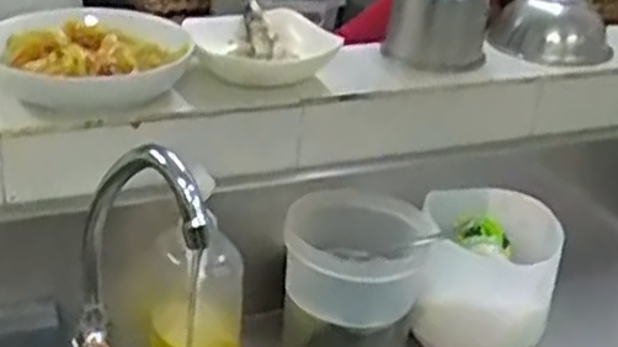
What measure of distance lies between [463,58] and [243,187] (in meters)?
0.306

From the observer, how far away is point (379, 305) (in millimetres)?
862

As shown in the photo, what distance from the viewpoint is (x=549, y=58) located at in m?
1.065

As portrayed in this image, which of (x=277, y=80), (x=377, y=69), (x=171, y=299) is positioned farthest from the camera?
(x=377, y=69)

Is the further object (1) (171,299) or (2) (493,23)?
(2) (493,23)

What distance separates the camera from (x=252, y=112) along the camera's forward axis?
88.7 centimetres

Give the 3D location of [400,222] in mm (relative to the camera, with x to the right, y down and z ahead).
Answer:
(93, 49, 883)

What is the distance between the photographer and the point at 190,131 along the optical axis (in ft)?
2.962

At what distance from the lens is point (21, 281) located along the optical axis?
2.537 ft

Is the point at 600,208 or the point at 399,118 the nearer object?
the point at 399,118

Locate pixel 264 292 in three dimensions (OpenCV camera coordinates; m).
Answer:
(-0.047, 0.125, 0.910)

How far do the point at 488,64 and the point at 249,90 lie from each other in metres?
0.299

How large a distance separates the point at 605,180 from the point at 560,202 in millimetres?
73

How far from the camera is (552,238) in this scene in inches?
36.38

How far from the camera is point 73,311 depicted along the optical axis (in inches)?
31.64

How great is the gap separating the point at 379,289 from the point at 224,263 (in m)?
0.158

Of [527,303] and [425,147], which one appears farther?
[425,147]

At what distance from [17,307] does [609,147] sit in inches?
26.42

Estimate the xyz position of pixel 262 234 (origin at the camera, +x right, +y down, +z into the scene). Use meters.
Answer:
(-0.047, 0.063, 0.887)

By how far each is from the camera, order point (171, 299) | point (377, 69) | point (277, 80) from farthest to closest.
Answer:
point (377, 69)
point (277, 80)
point (171, 299)

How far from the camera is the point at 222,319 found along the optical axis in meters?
0.834

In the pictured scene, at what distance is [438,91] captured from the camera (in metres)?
0.963

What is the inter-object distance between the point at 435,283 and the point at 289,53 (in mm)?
311
